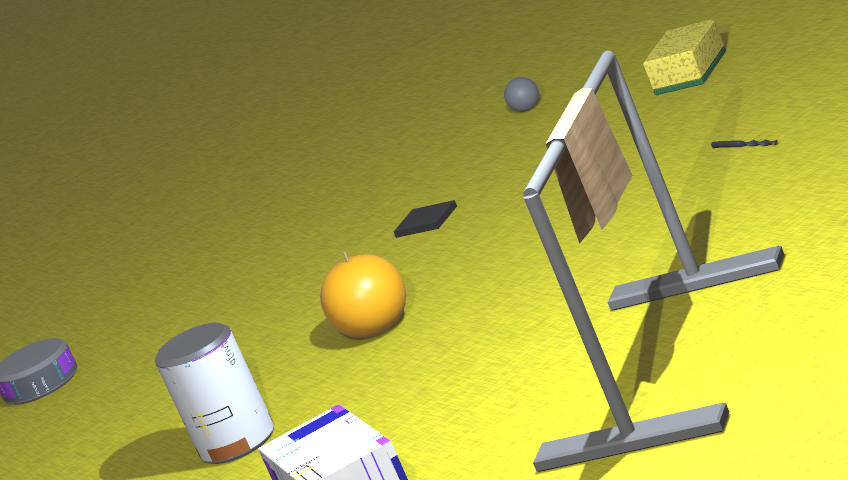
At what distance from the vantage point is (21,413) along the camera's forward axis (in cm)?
270.6

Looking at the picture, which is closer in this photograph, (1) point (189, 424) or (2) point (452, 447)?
(2) point (452, 447)

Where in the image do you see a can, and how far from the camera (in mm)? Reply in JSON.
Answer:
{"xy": [214, 393], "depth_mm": 2342}

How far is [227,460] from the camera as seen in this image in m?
2.366

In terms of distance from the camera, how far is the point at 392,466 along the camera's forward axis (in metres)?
2.113

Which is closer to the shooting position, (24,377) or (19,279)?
(24,377)

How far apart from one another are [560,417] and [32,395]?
0.750 m

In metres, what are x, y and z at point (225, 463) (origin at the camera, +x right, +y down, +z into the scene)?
(-0.180, 0.202, 2.370)

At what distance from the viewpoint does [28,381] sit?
2.714 meters

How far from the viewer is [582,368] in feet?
7.389

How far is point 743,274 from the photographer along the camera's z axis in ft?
7.509

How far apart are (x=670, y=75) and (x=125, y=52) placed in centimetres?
140.4

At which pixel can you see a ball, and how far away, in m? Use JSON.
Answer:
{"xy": [521, 94], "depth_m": 2.946}

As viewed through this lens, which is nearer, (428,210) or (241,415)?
(241,415)

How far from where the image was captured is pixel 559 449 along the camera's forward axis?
82.40 inches

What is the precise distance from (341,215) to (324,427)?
0.727 metres

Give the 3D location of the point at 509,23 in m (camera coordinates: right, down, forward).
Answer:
(0.109, -0.275, 3.330)

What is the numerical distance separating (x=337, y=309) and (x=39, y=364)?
1.308 ft

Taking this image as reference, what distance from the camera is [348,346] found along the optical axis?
2.516 metres
